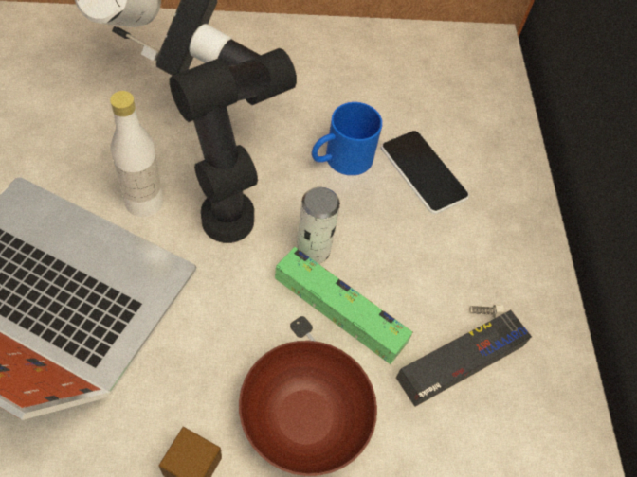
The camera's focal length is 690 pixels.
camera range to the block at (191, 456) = 32.4 in
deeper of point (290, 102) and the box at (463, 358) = point (290, 102)
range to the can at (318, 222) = 37.0 in
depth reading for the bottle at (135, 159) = 37.1 in
